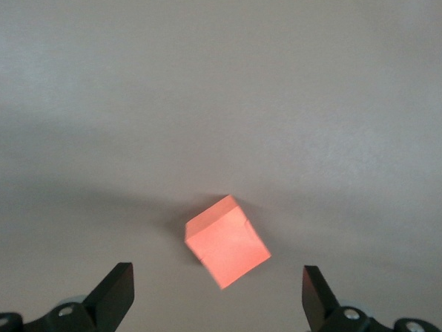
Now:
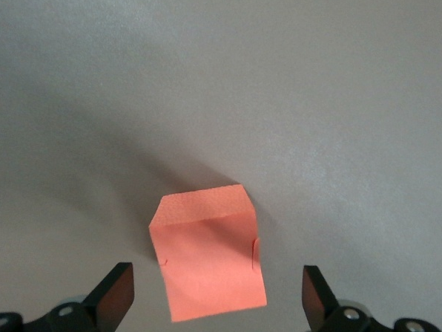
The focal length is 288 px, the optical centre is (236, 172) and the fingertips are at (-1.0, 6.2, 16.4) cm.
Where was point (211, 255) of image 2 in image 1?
[225, 241]
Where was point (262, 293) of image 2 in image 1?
[265, 251]
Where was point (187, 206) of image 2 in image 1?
[202, 221]
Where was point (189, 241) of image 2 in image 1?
[210, 239]
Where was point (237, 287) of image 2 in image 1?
[248, 253]
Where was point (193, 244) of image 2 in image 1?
[213, 240]
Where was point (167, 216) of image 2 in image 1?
[192, 232]
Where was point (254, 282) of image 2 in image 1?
[257, 246]
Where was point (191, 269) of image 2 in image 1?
[218, 254]
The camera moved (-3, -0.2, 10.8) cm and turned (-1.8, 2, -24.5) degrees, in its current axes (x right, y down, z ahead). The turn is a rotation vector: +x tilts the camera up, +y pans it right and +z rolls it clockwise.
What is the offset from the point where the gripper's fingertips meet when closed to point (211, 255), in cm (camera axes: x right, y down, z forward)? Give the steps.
In image 1: (225, 241)
Lens distortion: small
Without the rotation = (225, 241) rotated by (1.8, -2, 24.5) degrees = (190, 219)
Disparity in y = 219 - 255 = -36 px
Pixels from centre = 219 - 172 = 47 px
Depth = (focal length × move down - pixels from centre × move ahead) / disparity = (288 × (-0.2) - 47 × 10.8) / (-36) = (-57.6 - 507.6) / (-36) = -565.2 / (-36) = 15.7 cm
Right of the camera = (x - centre x) × depth / focal length = (211 - 236) × 15.7 / 288 = -1.4 cm
Down from the camera = (y - centre y) × depth / focal length = (255 - 172) × 15.7 / 288 = 4.5 cm
Offset = (right, down, depth) - fingertips = (-1.4, 4.5, 15.7) - (-1.0, 6.2, 16.4) = (-0.4, -1.7, -0.7) cm
Between the fingers? maybe
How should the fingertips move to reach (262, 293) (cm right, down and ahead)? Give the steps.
In image 1: (265, 251)
Lens distortion: small
Without the rotation = (265, 251) rotated by (1.8, -2, 24.5) degrees = (222, 244)
Disparity in y = 244 - 293 = -49 px
Pixels from centre = 244 - 172 = 72 px
Depth = (focal length × move down - pixels from centre × move ahead) / disparity = (288 × (-0.2) - 72 × 10.8) / (-49) = (-57.6 - 777.6) / (-49) = -835.2 / (-49) = 17.0 cm
Right of the camera = (x - centre x) × depth / focal length = (262 - 236) × 17.0 / 288 = 1.5 cm
Down from the camera = (y - centre y) × depth / focal length = (293 - 172) × 17.0 / 288 = 7.1 cm
Offset = (right, down, depth) - fingertips = (1.5, 7.1, 17.0) - (-1.0, 6.2, 16.4) = (2.5, 0.9, 0.6) cm
Between the fingers? maybe
